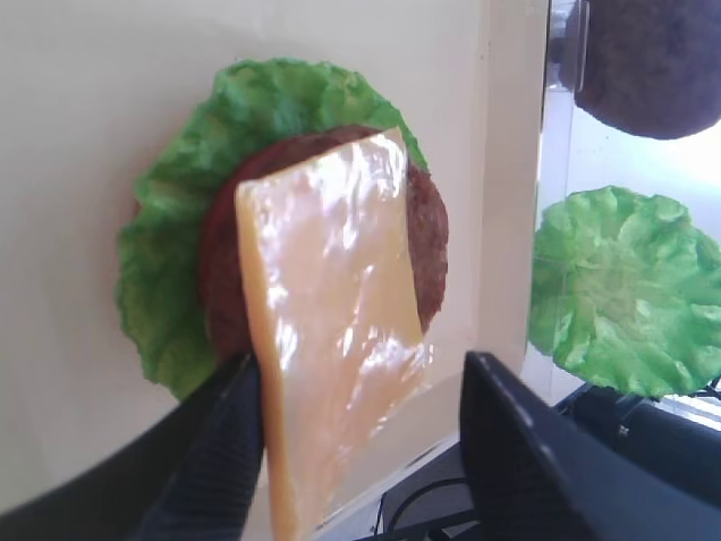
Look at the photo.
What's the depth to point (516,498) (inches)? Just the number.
3.5
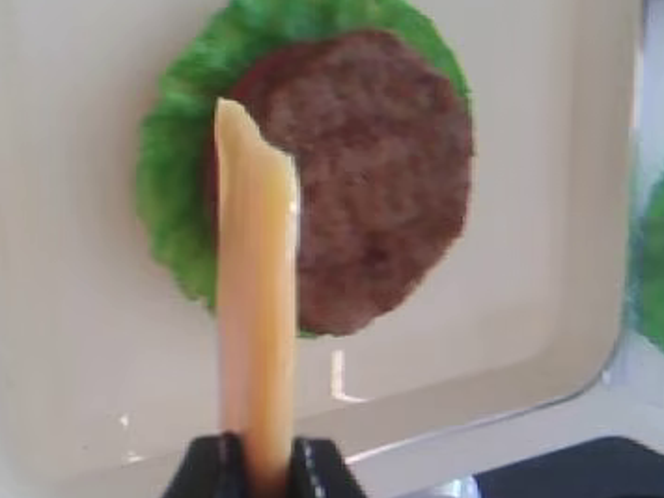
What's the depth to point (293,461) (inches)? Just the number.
4.2
